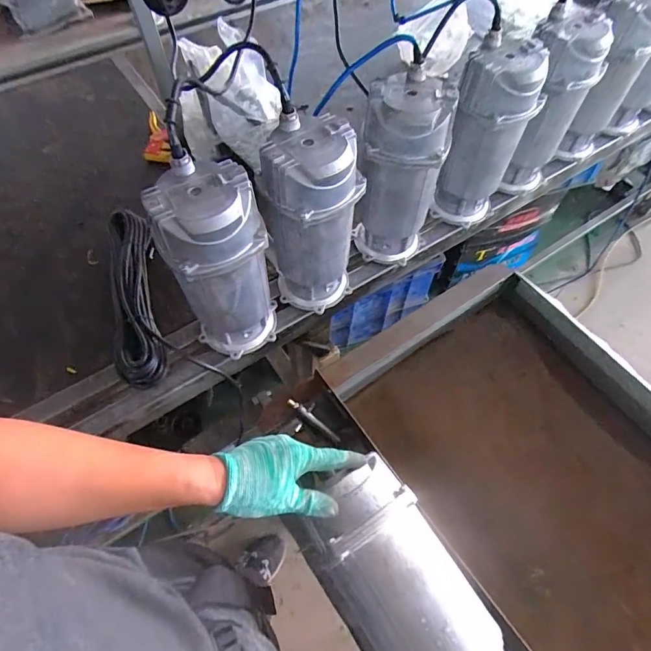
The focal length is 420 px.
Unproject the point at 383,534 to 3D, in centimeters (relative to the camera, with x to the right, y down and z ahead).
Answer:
(6.2, 22.2, 44.9)

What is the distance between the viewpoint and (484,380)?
2.603 ft

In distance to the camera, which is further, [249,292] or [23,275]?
[23,275]

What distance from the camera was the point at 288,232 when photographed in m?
0.598

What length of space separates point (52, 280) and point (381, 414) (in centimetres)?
66.6

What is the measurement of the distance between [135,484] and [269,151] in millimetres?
395

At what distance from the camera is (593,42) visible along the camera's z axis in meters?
0.676

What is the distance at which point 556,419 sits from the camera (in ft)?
2.513

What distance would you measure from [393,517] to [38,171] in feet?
3.298

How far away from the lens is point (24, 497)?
1.180 feet

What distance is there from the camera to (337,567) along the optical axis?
46.6 centimetres

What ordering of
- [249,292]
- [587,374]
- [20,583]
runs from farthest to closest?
[587,374]
[249,292]
[20,583]

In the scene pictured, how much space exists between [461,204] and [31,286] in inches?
32.48

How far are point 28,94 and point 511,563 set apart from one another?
1.437 meters

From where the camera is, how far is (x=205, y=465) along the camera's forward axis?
1.424 feet

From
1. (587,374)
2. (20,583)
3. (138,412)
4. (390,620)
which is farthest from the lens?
(587,374)

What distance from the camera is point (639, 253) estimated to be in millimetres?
1879

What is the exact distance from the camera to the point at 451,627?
416 millimetres

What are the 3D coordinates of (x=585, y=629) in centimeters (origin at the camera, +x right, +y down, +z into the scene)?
(39.7, 46.4, 64.6)

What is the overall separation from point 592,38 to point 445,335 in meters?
0.534

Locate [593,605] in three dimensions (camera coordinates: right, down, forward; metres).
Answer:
(0.418, 0.437, 0.659)

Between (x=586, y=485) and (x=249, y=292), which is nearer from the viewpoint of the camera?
(x=249, y=292)
